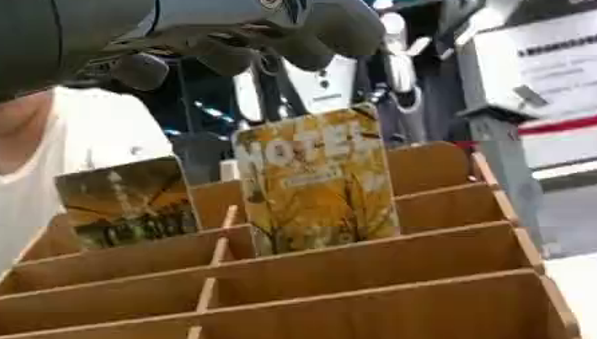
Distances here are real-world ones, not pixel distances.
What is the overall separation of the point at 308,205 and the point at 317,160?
0.016 metres

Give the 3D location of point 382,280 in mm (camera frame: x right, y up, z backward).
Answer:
(24, -33, -171)

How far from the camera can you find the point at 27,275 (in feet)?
0.714

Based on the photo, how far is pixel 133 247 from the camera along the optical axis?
209 millimetres

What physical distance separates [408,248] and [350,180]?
32mm

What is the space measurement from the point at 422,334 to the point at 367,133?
0.066 m

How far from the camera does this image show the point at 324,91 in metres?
1.757

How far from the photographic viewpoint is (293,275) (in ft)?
0.572

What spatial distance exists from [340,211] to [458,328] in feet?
0.188

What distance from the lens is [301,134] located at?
19.1 centimetres

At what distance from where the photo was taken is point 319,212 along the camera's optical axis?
0.192 m

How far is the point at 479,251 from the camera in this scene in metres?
0.166

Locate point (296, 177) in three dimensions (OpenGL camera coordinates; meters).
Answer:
(-0.001, -0.003, -0.193)

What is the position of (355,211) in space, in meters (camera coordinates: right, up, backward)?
(0.018, -0.014, -0.190)

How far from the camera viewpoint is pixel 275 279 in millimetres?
175

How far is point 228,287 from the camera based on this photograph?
0.583 feet
